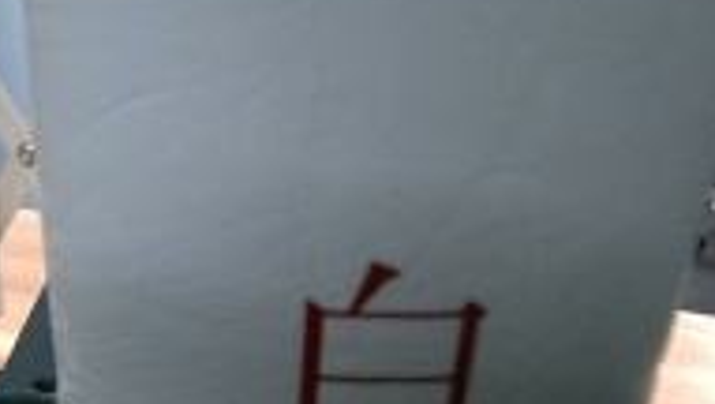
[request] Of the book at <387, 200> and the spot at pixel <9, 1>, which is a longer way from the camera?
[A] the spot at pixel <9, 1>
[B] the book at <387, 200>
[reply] A
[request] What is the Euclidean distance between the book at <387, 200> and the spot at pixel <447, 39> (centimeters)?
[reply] 0.9 cm
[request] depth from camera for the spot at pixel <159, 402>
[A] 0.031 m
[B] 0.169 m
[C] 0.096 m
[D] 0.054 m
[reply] D
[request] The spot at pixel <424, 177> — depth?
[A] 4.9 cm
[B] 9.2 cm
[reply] A
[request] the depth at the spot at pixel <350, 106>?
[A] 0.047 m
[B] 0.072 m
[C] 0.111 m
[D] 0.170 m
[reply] A
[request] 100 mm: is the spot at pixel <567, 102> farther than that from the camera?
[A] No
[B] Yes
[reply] A
